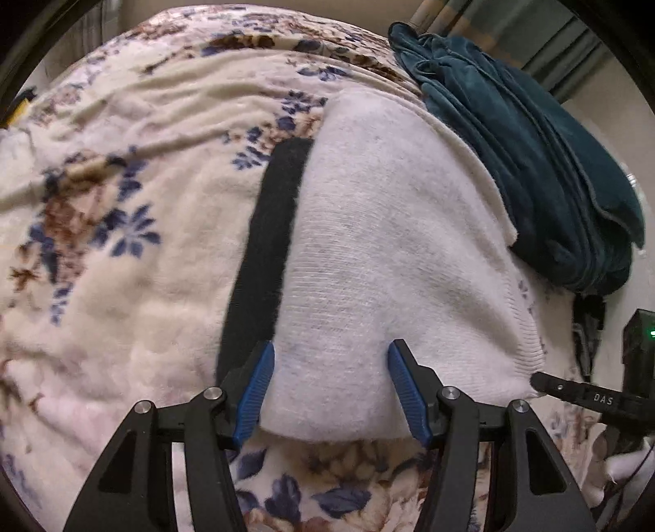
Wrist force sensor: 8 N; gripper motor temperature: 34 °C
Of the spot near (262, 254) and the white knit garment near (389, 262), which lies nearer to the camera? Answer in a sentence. That's the white knit garment.
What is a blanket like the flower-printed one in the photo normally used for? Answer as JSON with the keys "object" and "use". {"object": "blanket", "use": "keeping warm"}
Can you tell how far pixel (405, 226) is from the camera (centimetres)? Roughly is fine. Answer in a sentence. That's 13 cm.
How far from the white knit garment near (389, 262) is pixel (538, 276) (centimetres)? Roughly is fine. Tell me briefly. Around 44 cm.
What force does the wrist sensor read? 8 N
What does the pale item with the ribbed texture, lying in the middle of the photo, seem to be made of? It seems to be made of soft knitted fabric.
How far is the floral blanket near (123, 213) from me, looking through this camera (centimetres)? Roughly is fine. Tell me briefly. Looks like 15 cm.
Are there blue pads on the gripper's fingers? Yes, the gripper's fingers have blue pads.
